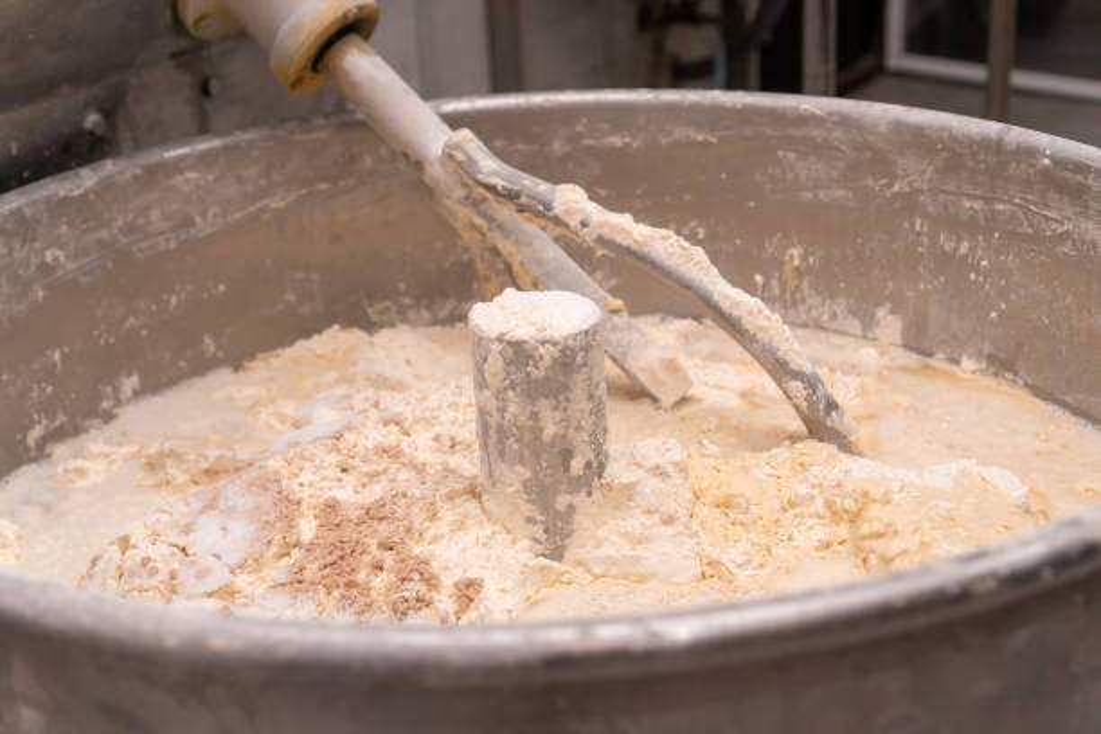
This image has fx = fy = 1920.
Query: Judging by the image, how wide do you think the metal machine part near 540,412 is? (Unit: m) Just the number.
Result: 0.09
